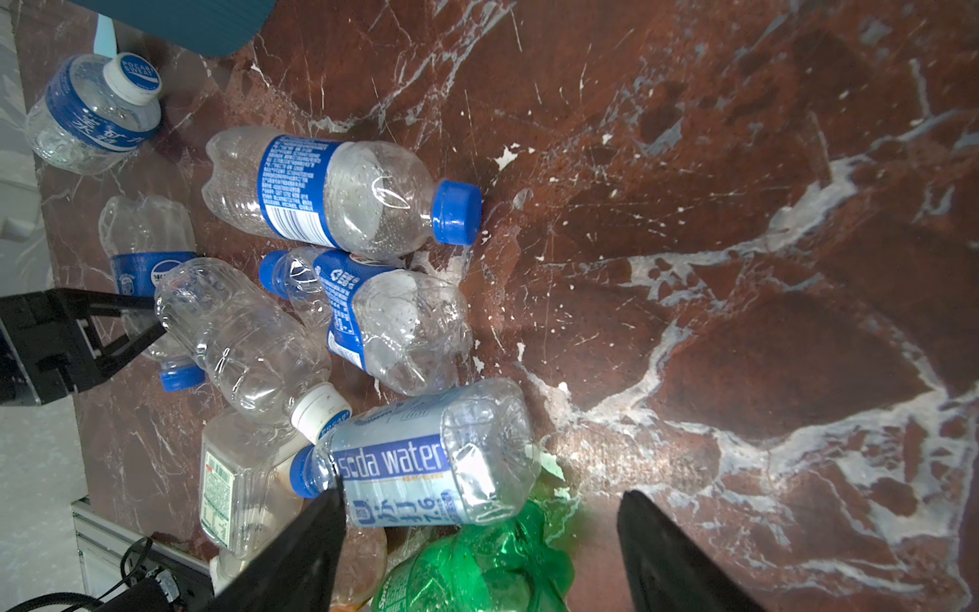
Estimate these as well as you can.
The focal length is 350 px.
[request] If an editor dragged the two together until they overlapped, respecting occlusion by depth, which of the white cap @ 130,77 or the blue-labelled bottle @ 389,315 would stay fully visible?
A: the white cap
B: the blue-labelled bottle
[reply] B: the blue-labelled bottle
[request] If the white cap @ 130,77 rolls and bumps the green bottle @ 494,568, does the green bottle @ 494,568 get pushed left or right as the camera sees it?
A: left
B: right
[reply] B: right
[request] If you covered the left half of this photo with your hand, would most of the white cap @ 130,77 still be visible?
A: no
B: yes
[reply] A: no
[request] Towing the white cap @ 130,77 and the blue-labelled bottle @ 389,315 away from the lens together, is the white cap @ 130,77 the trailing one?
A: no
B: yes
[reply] A: no
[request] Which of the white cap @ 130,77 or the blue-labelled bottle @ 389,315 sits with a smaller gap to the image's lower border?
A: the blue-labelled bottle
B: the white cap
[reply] A: the blue-labelled bottle
